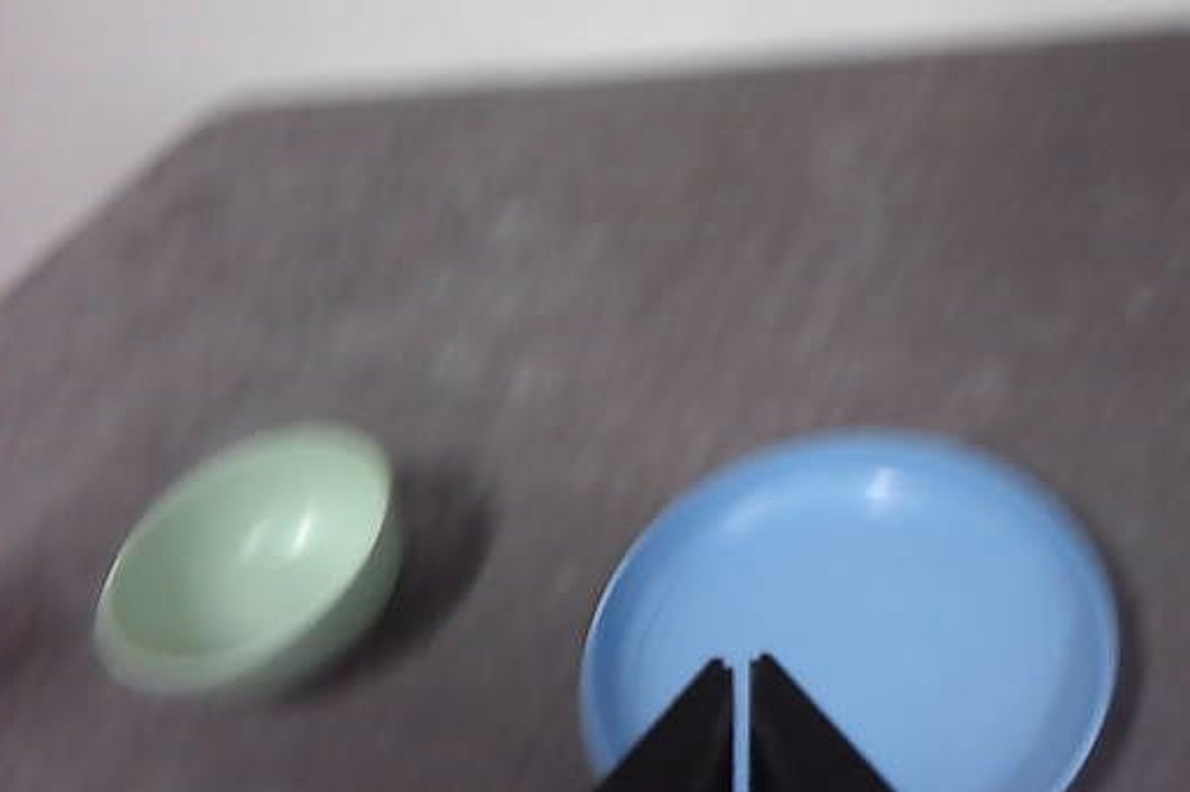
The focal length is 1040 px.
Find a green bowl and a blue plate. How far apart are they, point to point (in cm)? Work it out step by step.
Green bowl: at (251, 561), depth ~ 51.2 cm
Blue plate: at (857, 640), depth ~ 41.6 cm
Offset across the image ~ 28.6 cm
Depth offset = 51.2 - 41.6 = 9.6 cm
Straight-line distance = sqrt(offset across the image**2 + depth offset**2) = sqrt(28.6**2 + 9.6**2) = 30.2 cm
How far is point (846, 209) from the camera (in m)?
0.62
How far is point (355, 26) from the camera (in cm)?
86.5
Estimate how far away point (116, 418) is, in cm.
66.1
